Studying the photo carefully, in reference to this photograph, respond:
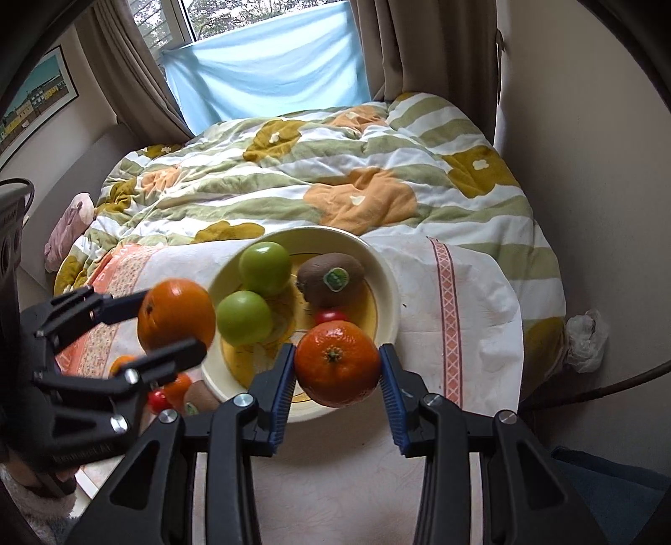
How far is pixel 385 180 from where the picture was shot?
1.974ft

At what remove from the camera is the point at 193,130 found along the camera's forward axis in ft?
4.08

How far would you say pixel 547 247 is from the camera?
40.0 cm

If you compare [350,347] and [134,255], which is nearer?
[350,347]

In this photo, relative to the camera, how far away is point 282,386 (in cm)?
8.7

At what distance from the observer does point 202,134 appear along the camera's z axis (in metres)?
1.13

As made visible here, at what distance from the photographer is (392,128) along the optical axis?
2.689 feet

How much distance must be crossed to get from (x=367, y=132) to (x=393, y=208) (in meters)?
0.41

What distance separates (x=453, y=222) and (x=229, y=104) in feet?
4.69

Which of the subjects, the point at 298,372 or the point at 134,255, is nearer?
the point at 298,372

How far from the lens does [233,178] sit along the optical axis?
0.74m

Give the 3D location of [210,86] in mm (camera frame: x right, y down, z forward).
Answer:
(-736, -1168, 1028)

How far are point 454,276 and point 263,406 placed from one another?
22.6 cm

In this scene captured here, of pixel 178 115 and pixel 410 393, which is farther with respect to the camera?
pixel 178 115

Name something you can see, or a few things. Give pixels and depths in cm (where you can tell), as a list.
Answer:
- small orange (338, 364): 9.8 cm
- red tomato (331, 317)
- kiwi (331, 279): 21.9 cm

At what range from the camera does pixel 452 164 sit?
628 millimetres

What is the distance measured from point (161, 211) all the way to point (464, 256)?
1001 millimetres

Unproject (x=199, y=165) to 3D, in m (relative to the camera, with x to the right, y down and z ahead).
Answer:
(-0.561, -0.496, 0.867)
